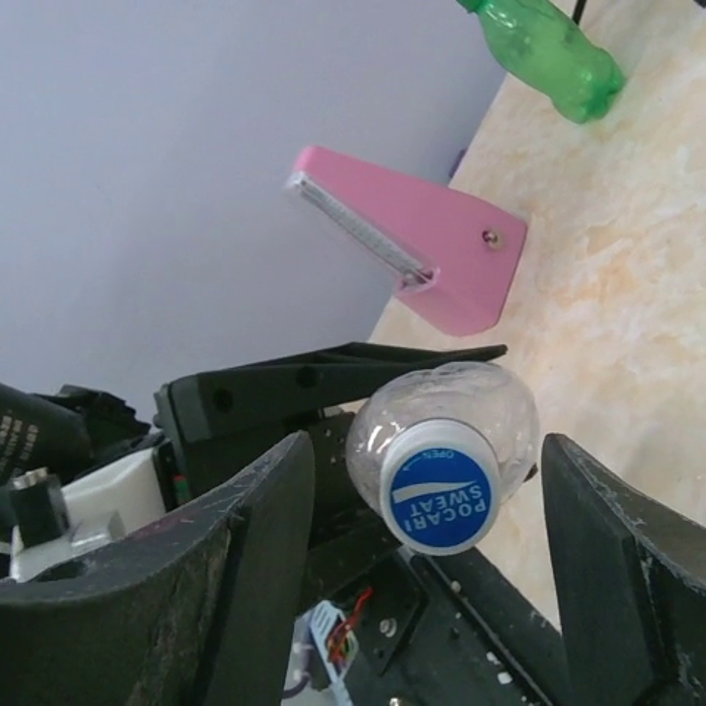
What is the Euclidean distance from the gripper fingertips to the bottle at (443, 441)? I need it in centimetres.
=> 0.6 centimeters
